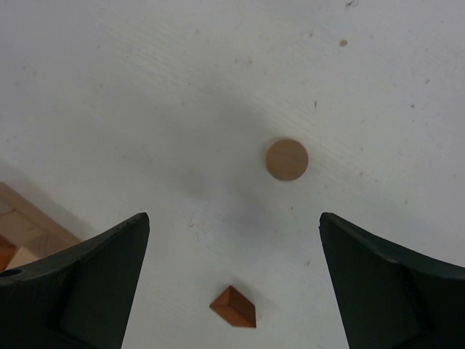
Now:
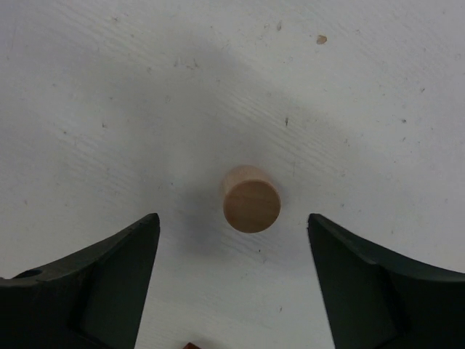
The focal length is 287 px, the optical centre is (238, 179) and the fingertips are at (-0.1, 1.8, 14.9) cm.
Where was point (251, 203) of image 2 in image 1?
[285, 156]
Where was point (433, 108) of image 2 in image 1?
[437, 96]
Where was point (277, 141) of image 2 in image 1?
[307, 119]
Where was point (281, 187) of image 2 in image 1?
[310, 154]
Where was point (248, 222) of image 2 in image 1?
[284, 171]
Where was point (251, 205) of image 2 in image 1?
[286, 158]
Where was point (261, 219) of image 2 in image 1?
[293, 170]
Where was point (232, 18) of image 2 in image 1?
[276, 29]
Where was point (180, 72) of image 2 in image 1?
[238, 66]
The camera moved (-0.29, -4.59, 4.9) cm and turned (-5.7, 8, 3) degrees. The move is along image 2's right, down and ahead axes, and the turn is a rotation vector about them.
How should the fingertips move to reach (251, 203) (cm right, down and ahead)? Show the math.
In image 1: (285, 156)
Lens distortion: small
With the camera's turn undone = (285, 156) rotated by (5.7, -8, -3) degrees = (243, 126)
Parallax in y = 126 - 203 = -77 px
Pixels from centre = 126 - 179 = -53 px
Depth = (focal length * move down - pixels from centre * move ahead) / parallax = (287 * (-4.59) - (-53) * 4.9) / (-77) = (-1317.33 - (-259.7)) / (-77) = -1057.63 / (-77) = 13.7 cm
Right of the camera = (x - centre x) * depth / focal length = (251 - 238) * 13.7 / 287 = 0.6 cm
Down from the camera = (y - centre y) * depth / focal length = (203 - 179) * 13.7 / 287 = 1.1 cm
Offset = (right, down, depth) - fingertips = (0.6, 1.1, 13.7) - (-0.1, 1.8, 14.9) = (0.7, -0.7, -1.2) cm
Between the fingers? maybe
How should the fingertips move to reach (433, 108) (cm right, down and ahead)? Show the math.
In image 1: (437, 96)
Lens distortion: small
With the camera's turn undone = (437, 96) rotated by (5.7, -8, -3) degrees = (383, 63)
Parallax in x = 383 - 433 = -50 px
Pixels from centre = 383 - 238 = 145 px
Depth = (focal length * move right - pixels from centre * move ahead) / parallax = (287 * (-0.29) - 145 * 4.9) / (-50) = (-83.23 - 710.5) / (-50) = -793.73 / (-50) = 15.9 cm
Right of the camera: about 11.0 cm
Down from the camera: about -4.0 cm
Offset = (right, down, depth) - fingertips = (11.0, -4.0, 15.9) - (-0.1, 1.8, 14.9) = (11.1, -5.8, 1.0) cm
Between the fingers? no
